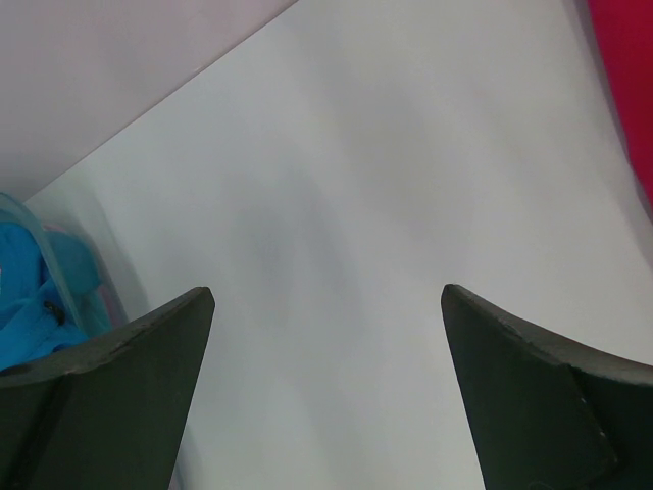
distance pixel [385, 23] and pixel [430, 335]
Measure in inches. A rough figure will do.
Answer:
9 in
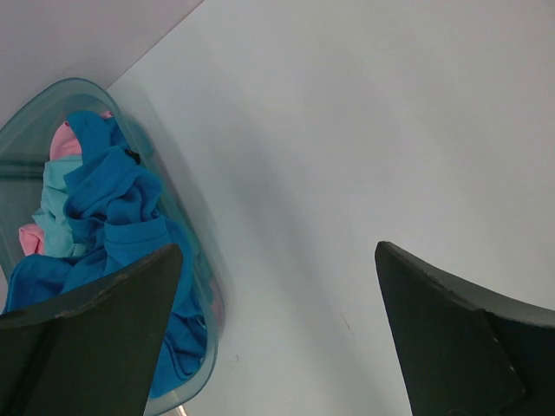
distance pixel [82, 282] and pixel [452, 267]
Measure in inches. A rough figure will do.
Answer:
13 in
